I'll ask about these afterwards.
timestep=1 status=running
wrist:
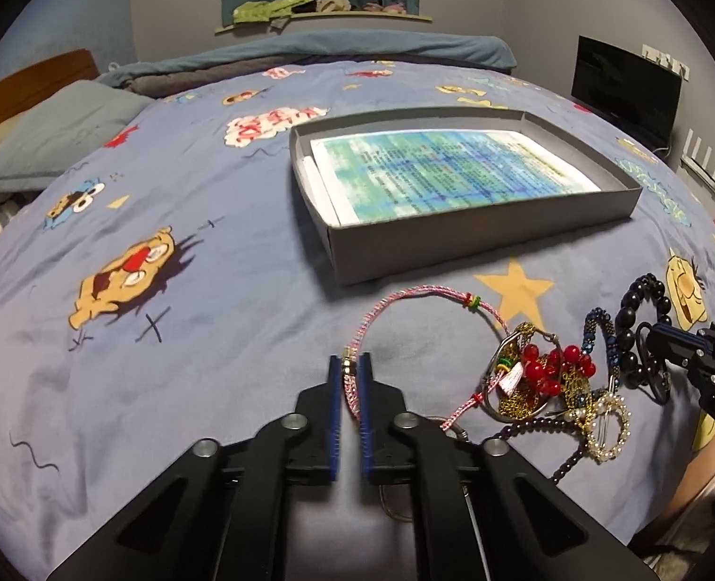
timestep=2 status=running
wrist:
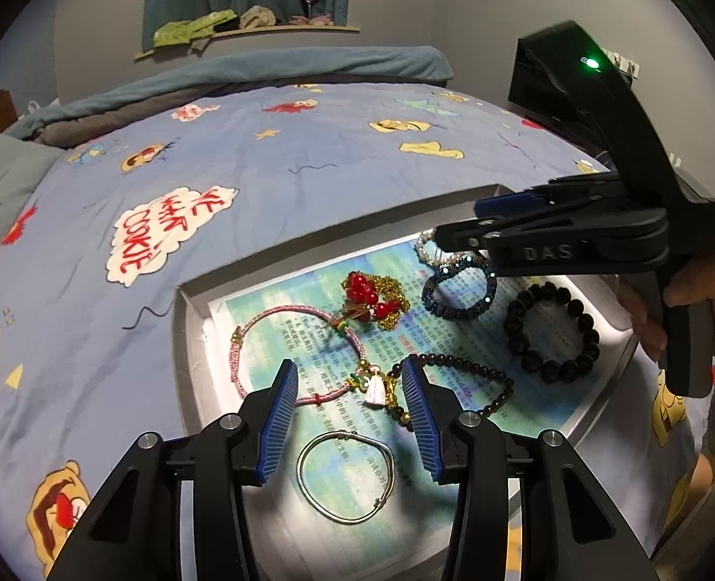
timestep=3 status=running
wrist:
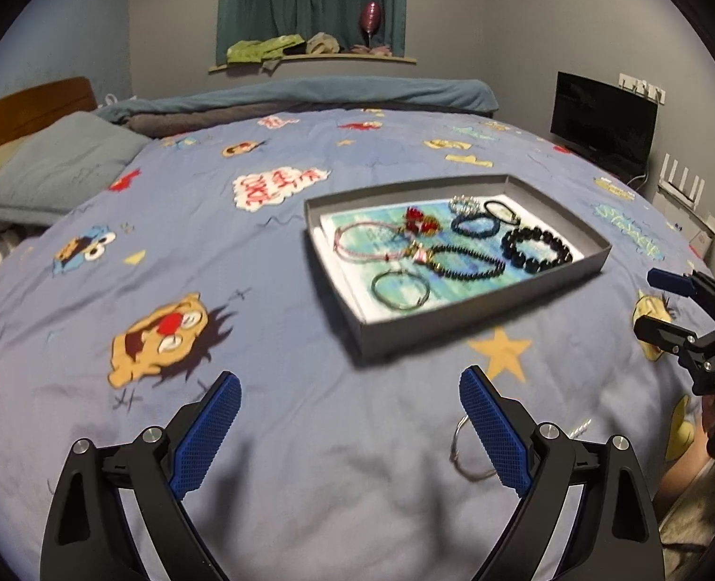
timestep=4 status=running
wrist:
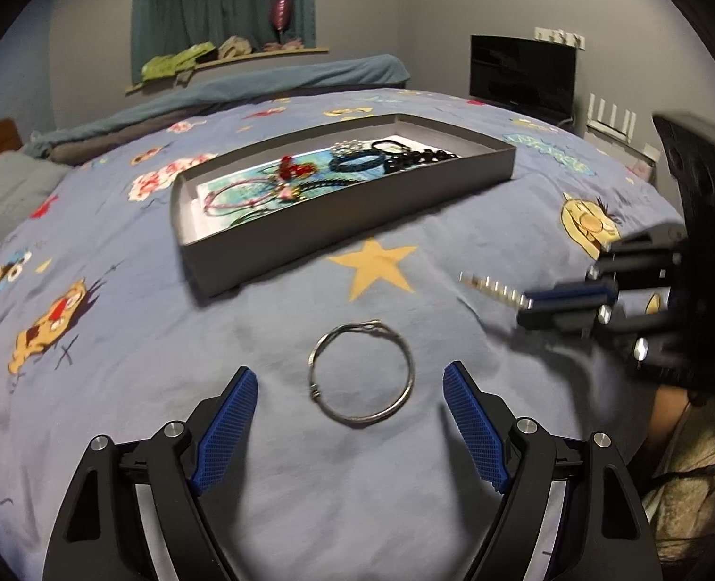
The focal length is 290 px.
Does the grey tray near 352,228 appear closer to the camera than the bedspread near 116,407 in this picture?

No

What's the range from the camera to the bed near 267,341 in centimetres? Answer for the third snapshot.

19.0 centimeters

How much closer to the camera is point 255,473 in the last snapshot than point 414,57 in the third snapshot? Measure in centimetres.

168.8 centimeters

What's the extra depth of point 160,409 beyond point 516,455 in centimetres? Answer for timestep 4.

3.6 centimeters

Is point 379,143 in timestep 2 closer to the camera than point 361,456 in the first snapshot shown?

No

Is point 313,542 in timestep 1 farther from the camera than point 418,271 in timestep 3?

No

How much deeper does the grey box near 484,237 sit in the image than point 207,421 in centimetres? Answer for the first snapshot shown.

4.8 centimeters

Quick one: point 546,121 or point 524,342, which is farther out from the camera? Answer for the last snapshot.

Point 546,121

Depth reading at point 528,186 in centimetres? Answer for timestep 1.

21.2 centimeters

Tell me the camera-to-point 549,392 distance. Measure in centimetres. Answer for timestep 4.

12.3 centimeters

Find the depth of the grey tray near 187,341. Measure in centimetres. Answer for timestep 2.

14.4 centimeters

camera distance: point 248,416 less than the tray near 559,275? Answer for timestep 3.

Yes

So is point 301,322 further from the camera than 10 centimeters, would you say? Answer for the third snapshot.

Yes

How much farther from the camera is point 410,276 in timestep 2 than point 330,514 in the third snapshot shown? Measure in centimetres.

9.0 centimeters

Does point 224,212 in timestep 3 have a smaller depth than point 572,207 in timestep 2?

No

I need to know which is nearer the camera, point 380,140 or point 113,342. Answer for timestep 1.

Point 113,342

